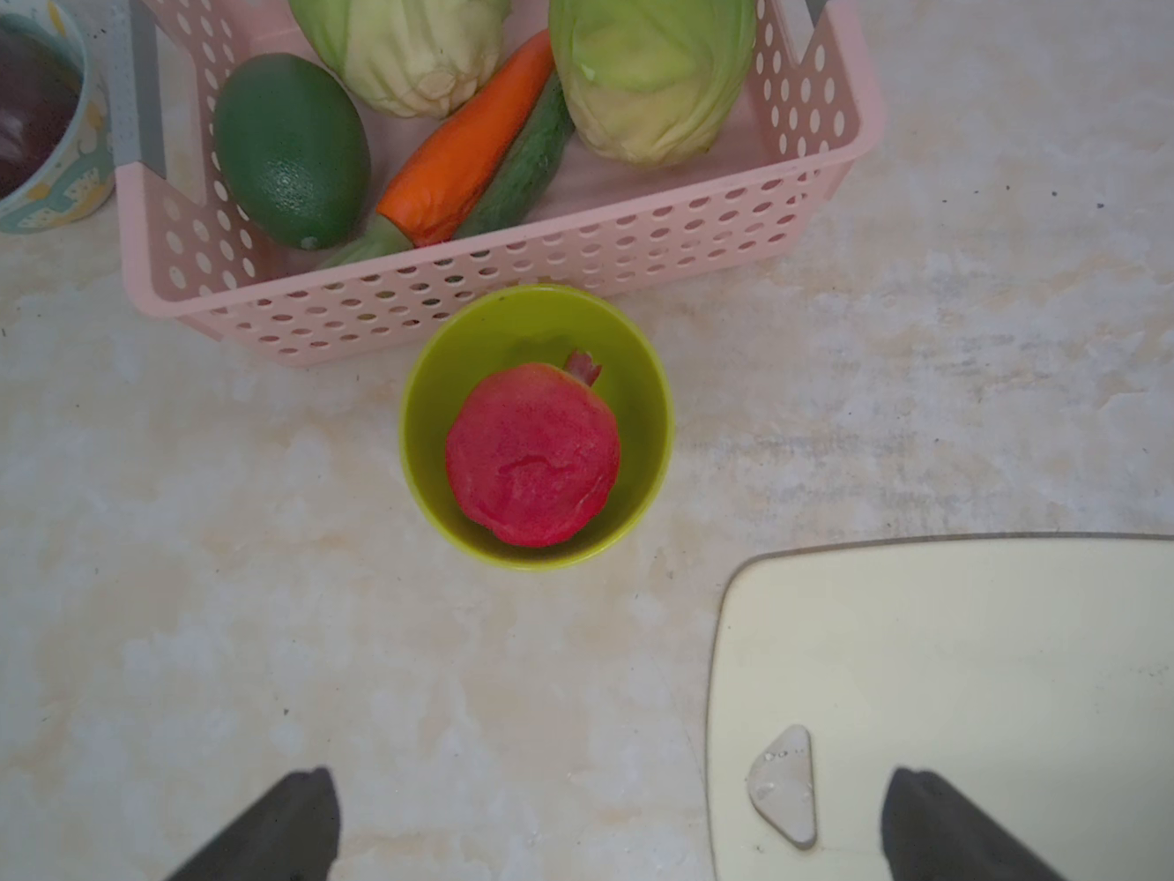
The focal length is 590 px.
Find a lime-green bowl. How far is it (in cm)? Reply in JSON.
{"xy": [528, 324], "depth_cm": 25.9}
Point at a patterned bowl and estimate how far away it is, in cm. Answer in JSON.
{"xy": [70, 188], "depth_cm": 28.1}
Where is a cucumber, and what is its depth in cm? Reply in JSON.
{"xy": [528, 169], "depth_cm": 28.8}
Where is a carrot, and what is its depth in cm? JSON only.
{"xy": [434, 191], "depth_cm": 27.6}
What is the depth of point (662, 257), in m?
0.270
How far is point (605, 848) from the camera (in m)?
0.251
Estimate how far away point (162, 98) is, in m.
0.249
